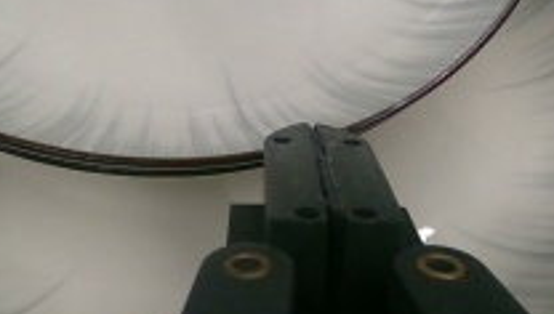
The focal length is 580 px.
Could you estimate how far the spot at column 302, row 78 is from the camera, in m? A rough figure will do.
Roughly 0.15 m from the viewpoint.
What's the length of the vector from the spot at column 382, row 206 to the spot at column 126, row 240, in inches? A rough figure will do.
I get 3 in.
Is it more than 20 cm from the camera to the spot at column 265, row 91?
no
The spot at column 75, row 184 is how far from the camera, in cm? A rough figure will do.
I'd estimate 13 cm.
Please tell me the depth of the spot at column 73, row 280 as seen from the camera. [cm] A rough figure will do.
The spot at column 73, row 280 sits about 12 cm away.
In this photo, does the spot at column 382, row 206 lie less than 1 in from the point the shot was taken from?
no
